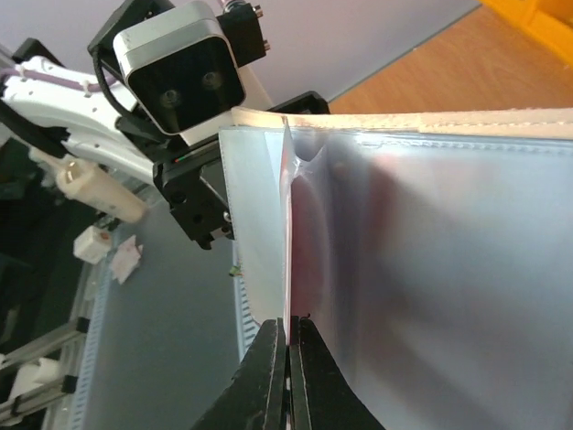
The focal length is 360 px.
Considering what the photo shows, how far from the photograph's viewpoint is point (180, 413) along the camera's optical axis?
19.66 inches

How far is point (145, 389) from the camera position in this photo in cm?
56.0

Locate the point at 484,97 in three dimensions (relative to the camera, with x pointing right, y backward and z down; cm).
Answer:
(26.7, -47.9, -15.9)

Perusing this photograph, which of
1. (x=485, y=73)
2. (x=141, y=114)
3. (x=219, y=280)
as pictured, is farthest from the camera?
(x=219, y=280)

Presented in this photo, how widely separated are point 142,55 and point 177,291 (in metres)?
0.555

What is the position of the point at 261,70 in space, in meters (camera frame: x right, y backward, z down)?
(-0.047, -0.677, -0.273)

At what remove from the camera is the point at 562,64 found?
0.439 metres

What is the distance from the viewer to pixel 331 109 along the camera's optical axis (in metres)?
0.650

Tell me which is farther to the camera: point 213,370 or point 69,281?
point 69,281

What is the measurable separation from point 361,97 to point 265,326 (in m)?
0.598

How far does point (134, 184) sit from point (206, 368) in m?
0.601

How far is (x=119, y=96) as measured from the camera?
1.061 ft

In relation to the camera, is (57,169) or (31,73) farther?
(57,169)

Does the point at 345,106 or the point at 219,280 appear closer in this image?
the point at 219,280

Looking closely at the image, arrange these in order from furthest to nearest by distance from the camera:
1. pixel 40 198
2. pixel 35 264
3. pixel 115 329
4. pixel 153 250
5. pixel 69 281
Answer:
pixel 40 198 > pixel 35 264 > pixel 69 281 > pixel 153 250 > pixel 115 329

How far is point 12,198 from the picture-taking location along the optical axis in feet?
16.025

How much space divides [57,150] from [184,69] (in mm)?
395

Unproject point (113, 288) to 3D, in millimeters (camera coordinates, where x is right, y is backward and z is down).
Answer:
(-363, -750, 154)

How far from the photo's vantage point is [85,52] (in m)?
0.603

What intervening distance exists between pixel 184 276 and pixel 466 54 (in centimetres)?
58.2

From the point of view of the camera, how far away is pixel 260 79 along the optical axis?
69.1cm

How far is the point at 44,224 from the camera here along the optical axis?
3.714m

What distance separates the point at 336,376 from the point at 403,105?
559 mm
